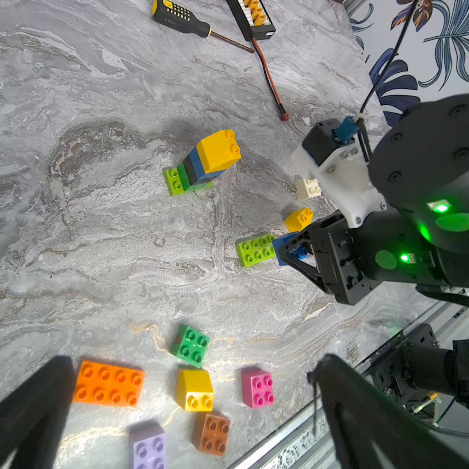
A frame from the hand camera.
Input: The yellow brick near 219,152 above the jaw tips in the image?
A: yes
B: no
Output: A
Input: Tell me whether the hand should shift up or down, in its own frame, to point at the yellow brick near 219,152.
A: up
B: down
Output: A
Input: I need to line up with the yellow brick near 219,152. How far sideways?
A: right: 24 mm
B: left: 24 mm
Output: A
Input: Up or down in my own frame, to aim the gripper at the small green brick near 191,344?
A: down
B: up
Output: A
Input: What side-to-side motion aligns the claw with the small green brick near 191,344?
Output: left: 7 mm
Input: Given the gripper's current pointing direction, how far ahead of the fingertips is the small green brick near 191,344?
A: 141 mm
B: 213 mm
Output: A
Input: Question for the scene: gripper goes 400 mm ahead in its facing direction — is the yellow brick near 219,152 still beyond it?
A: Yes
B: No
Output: B
